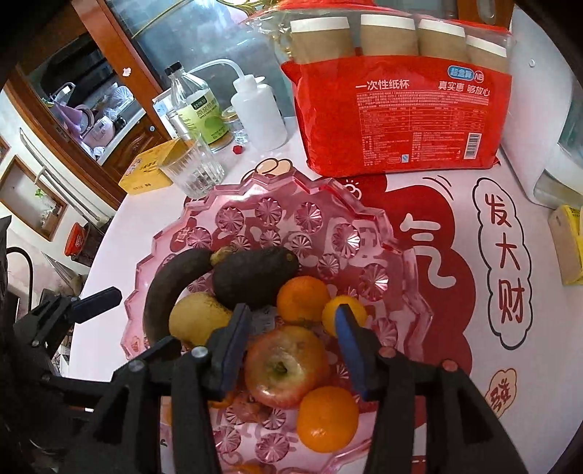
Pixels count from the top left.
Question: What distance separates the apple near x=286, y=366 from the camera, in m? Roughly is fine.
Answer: 0.13 metres.

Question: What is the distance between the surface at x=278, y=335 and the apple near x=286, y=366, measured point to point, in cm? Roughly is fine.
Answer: 2 centimetres.

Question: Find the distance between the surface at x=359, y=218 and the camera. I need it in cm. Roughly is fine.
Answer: 17 centimetres.

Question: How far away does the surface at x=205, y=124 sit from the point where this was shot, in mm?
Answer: 323 millimetres.

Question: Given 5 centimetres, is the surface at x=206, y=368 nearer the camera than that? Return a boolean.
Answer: False

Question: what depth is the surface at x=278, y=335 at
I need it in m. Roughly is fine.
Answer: 0.15 metres.

